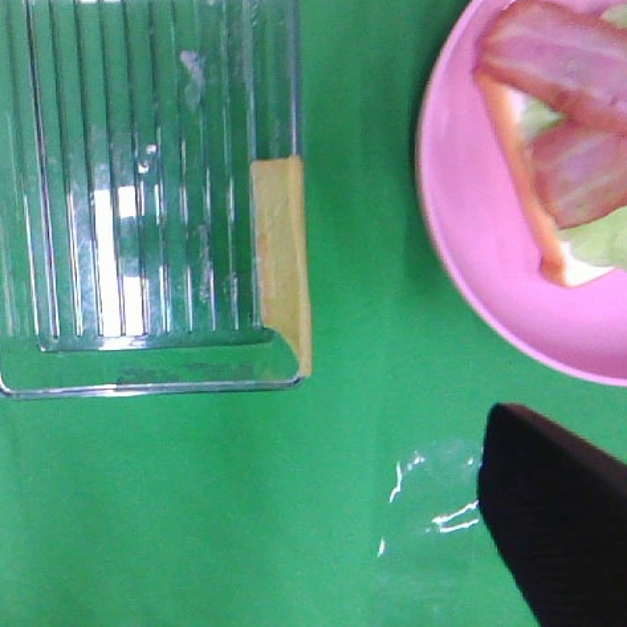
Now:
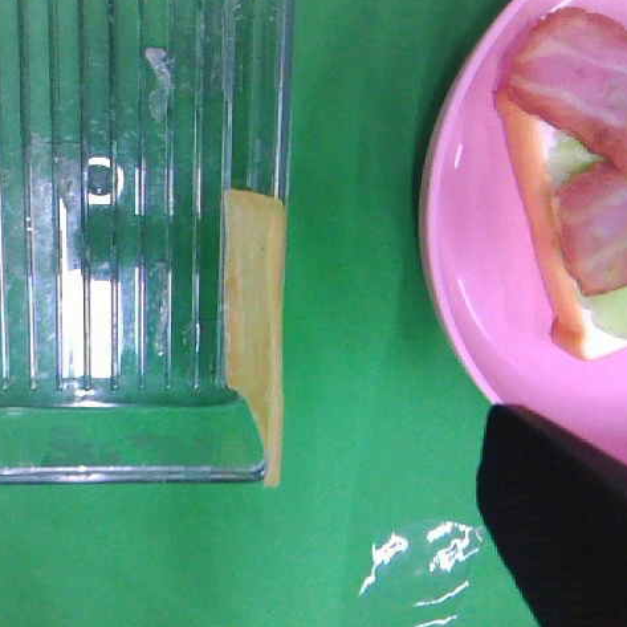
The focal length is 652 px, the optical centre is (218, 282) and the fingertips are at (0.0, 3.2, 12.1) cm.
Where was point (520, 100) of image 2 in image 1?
[492, 73]
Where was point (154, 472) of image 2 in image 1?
[208, 385]
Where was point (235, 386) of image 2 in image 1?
[270, 324]
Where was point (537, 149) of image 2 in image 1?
[510, 113]
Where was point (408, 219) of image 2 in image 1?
[407, 180]
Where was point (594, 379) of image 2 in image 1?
[581, 306]
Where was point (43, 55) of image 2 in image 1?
[97, 62]
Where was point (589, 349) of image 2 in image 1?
[570, 277]
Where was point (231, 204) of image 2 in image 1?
[257, 174]
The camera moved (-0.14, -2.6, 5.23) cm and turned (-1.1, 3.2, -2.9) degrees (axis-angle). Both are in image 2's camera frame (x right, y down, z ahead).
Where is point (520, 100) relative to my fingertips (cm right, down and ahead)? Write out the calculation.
In image 1: (492, 73)
Lens distortion: small
Corrected for the turn = (492, 73) rotated by (1.1, -3.2, 2.9) degrees = (462, 77)
Shift in x = 462 − 520 = -58 px
Pixels from centre = 462 − 218 = 244 px
Depth = (focal length × move right − pixels from centre × move ahead) ÷ shift = (652 × (-0.14) − 244 × 5.23) ÷ (-58) = (-91.28 − 1276.12) ÷ (-58) = -1367.4 ÷ (-58) = 23.6 cm
Right of the camera ≈ 10.8 cm
Down from the camera ≈ -6.5 cm
Offset = (right, down, depth) − fingertips = (10.8, -6.5, 23.6) − (0.0, 3.2, 12.1) = (10.8, -9.7, 11.5) cm
Between the fingers? no
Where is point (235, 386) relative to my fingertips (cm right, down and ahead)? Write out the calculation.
In image 1: (270, 324)
Lens distortion: small
Corrected for the turn = (270, 324) rotated by (1.1, -3.2, 2.9) degrees = (232, 313)
Shift in y = 313 − 386 = -73 px
Pixels from centre = 313 − 282 = 31 px
Depth = (focal length × move down − pixels from centre × move ahead) ÷ shift = (652 × (-2.6) − 31 × 5.23) ÷ (-73) = (-1695.2 − 162.13) ÷ (-73) = -1857.33 ÷ (-73) = 25.4 cm
Right of the camera = (x − centre x) × depth ÷ focal length = (235 − 218) × 25.4 ÷ 652 = 0.7 cm
Down from the camera = (y − centre y) × depth ÷ focal length = (386 − 282) × 25.4 ÷ 652 = 4.1 cm
Offset = (right, down, depth) − fingertips = (0.7, 4.1, 25.4) − (0.0, 3.2, 12.1) = (0.7, 0.9, 13.3) cm
Between the fingers? no
